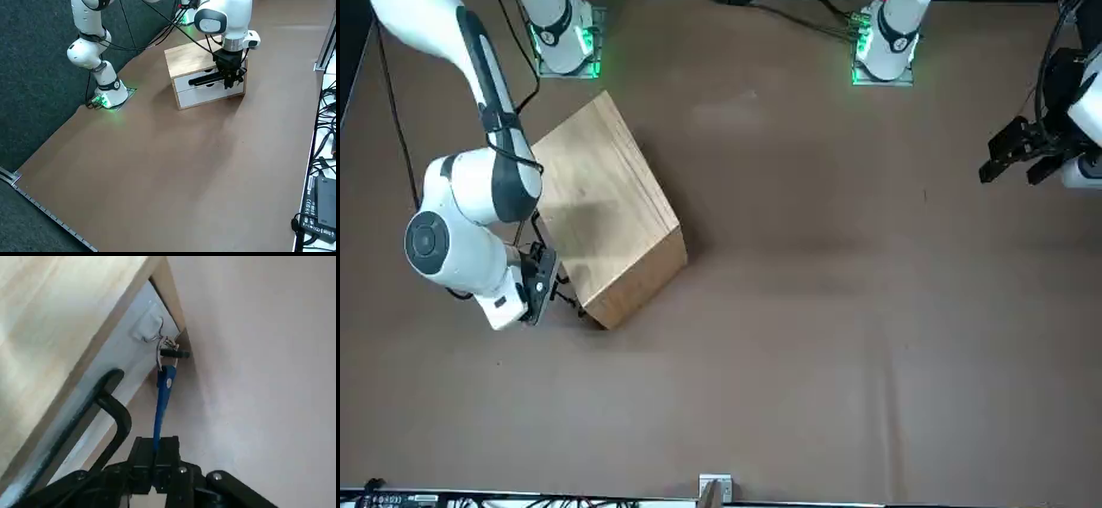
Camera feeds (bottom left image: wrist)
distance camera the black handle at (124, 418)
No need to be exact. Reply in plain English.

136 millimetres or so.

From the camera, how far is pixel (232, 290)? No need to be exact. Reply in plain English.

Approximately 268 millimetres.

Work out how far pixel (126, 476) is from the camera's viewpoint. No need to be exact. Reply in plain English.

About 98 millimetres from the camera.

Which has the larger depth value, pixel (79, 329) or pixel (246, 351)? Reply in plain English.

Looks like pixel (246, 351).

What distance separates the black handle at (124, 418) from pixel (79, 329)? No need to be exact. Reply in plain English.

It's about 68 millimetres.

